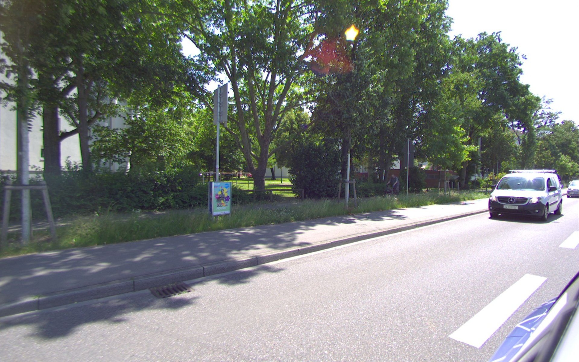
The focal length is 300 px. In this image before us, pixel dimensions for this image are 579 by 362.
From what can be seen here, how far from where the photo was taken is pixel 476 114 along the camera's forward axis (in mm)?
26646

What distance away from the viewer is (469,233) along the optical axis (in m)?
8.12

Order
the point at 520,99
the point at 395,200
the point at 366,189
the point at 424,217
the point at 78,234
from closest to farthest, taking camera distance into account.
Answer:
1. the point at 78,234
2. the point at 424,217
3. the point at 395,200
4. the point at 366,189
5. the point at 520,99

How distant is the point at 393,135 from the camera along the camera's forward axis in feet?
72.2

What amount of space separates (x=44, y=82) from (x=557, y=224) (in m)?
14.7

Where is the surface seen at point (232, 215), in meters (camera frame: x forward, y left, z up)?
(8.39, 1.47, -1.03)

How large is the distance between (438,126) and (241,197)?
13963 mm

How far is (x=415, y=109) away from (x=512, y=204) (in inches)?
680

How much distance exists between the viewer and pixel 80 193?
30.5ft

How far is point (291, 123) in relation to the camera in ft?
132

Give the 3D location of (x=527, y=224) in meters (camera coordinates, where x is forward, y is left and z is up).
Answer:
(9.70, -7.85, -1.46)

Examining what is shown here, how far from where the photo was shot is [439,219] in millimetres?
10230

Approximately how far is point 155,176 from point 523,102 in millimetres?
33027

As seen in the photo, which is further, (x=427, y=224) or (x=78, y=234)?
(x=427, y=224)

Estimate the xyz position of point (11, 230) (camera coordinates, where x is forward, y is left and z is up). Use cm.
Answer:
(620, 567, -106)

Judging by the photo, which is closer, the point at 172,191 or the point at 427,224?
the point at 427,224

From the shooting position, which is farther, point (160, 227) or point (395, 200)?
point (395, 200)

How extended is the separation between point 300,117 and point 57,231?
36503 mm

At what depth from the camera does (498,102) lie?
29299 mm

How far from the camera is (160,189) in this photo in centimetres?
1131

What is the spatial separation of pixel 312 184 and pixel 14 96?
12.7 metres

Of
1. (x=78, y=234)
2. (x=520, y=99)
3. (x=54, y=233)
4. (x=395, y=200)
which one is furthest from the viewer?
(x=520, y=99)

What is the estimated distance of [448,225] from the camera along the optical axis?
9.42 meters
